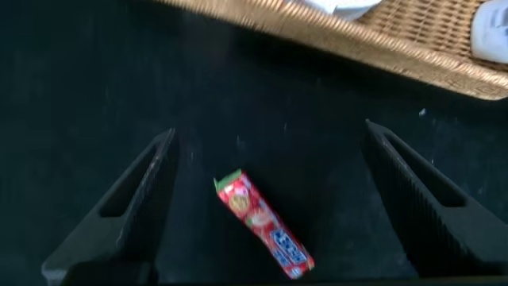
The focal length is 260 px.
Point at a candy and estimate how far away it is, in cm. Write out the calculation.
Location: (239, 194)
Opposite edges: (254, 232), (276, 214)
Span in pixels = √((276 − 254)² + (232 − 214)²) = 28 px
True span ≈ 2.6 cm
Depth = focal length × true span / span in pixels = 260 × 2.6 / 28 = 24.1 cm
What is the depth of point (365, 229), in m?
0.277
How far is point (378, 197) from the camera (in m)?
0.271
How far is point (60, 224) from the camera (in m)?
0.227
